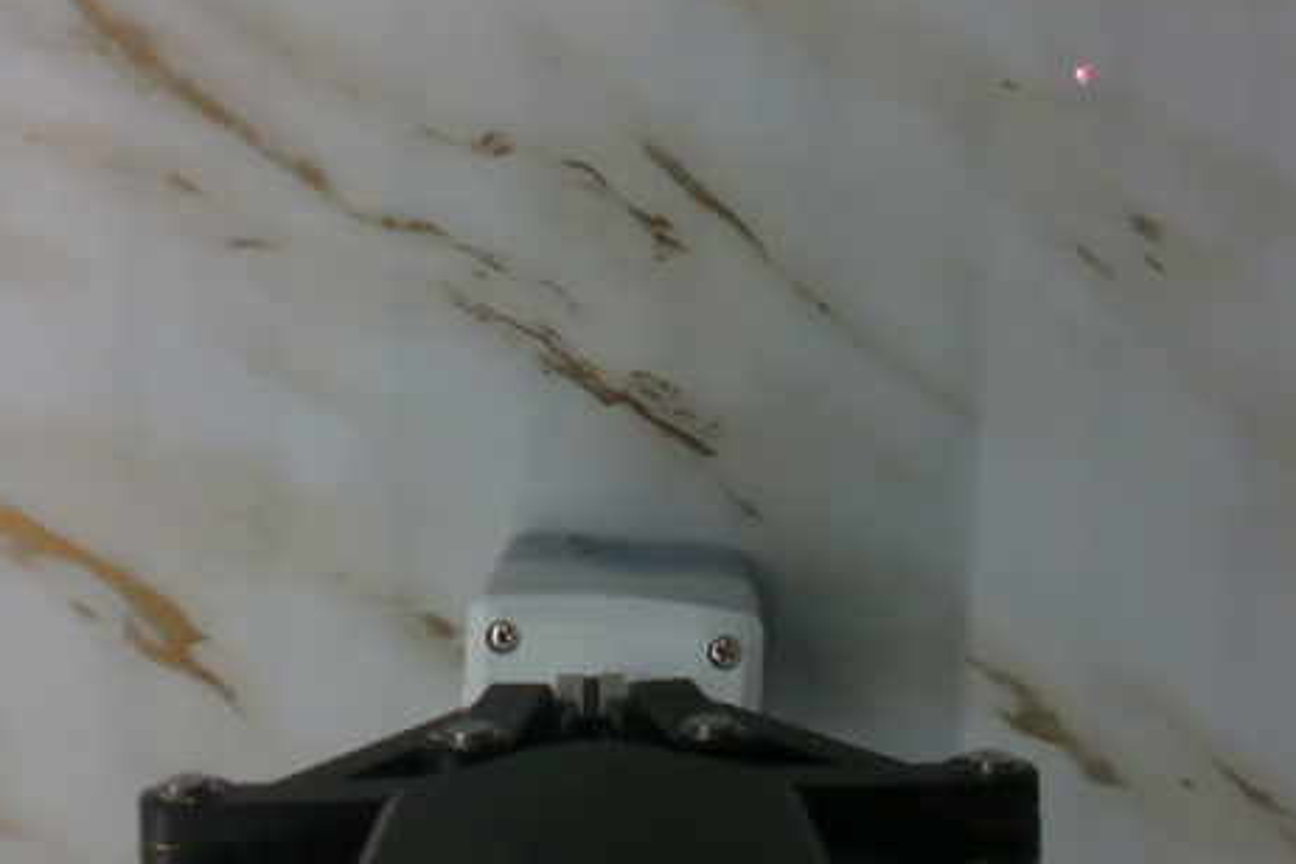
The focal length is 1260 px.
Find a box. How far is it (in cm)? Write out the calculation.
Pixel: (612, 612)
Opposite edges: (469, 615), (763, 624)
Size in the image = sqrt((763 - 469)**2 + (624 - 615)**2) = 294 px
Actual size ~ 6.6 cm
Distance from the camera = focal length * actual size / size in the image = 1260 * 6.6 / 294 = 28.3 cm
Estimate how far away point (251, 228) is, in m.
0.358
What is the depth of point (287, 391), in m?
0.359
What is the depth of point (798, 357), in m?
0.354
